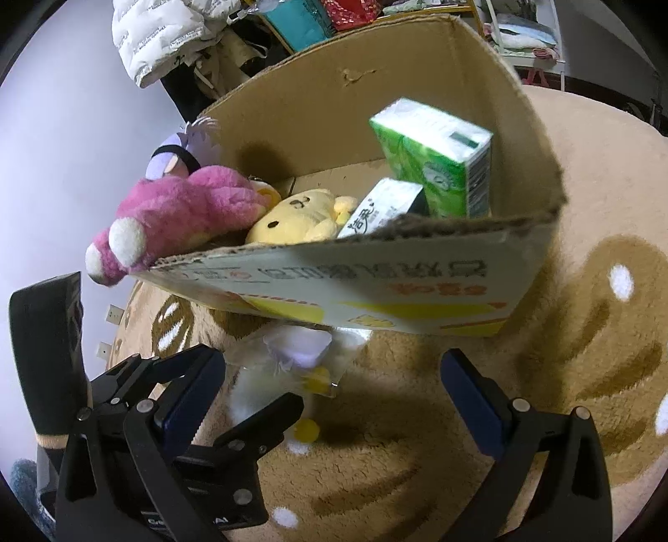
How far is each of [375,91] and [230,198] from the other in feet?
0.380

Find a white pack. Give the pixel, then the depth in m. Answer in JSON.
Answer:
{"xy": [384, 204], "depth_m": 0.093}

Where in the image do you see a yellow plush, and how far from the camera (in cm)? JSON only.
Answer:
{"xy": [301, 217], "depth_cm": 13.2}

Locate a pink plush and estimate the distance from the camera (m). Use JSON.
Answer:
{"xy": [180, 217], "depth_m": 0.097}

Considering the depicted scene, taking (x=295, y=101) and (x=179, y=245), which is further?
(x=295, y=101)

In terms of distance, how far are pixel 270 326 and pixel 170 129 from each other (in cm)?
125.1

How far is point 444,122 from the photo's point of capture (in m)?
0.084

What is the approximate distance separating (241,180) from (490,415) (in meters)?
0.172

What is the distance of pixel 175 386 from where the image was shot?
0.243ft

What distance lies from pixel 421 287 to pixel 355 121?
15.5 centimetres

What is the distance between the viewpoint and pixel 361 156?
197 millimetres

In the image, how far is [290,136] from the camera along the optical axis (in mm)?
189

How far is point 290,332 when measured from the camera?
153 mm

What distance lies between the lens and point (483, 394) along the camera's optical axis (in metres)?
0.070

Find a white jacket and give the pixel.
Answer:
(166, 33)

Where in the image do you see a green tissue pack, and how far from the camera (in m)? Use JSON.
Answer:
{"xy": [434, 154], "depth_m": 0.082}

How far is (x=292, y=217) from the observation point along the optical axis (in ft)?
0.433

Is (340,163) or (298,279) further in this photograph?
(340,163)

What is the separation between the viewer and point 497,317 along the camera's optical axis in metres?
0.080

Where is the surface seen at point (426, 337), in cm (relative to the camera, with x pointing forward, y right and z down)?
(13.6, 5.2, 3.5)

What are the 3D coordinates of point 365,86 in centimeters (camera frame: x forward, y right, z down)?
(13.4, 2.1, -12.4)

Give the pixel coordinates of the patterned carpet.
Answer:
[585, 333]

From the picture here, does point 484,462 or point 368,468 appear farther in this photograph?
point 368,468
